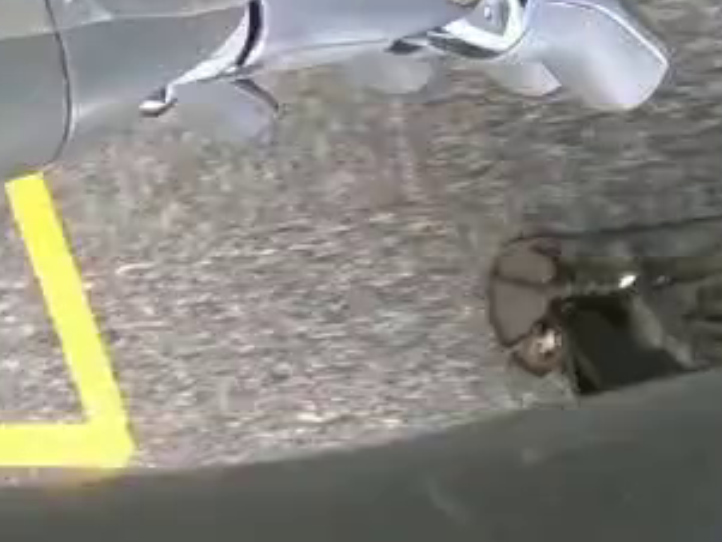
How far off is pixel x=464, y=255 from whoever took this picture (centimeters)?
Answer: 58.2 cm
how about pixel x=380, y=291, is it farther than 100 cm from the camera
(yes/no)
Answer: no
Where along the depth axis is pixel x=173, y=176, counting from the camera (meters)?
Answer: 0.649 m
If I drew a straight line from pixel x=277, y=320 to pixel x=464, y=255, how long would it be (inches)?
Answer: 5.5 in
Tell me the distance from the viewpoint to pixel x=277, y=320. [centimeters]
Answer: 65.5 cm
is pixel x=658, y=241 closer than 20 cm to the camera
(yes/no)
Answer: no
